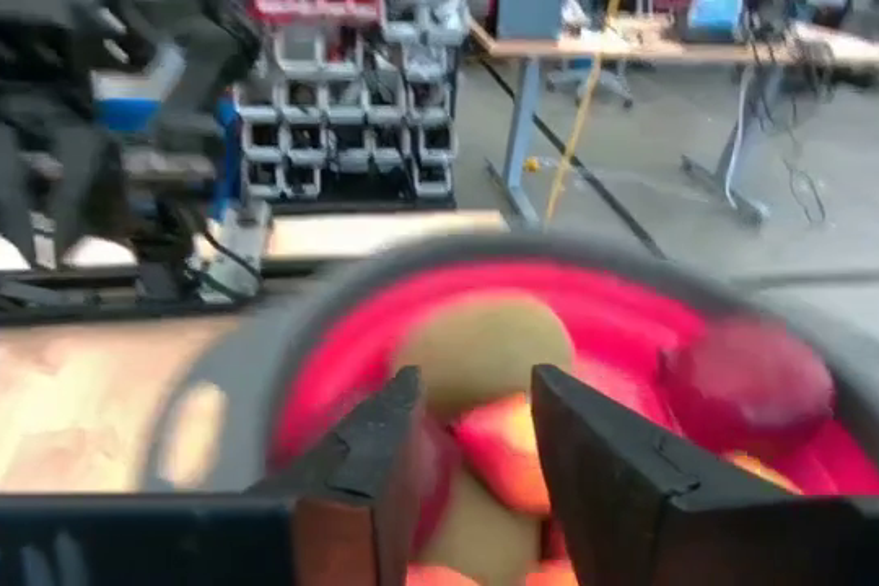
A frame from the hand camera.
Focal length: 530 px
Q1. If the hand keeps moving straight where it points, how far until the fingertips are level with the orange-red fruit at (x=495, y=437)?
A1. 2.9 cm

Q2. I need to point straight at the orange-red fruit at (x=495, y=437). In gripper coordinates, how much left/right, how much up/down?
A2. right by 0.9 cm, down by 3.4 cm

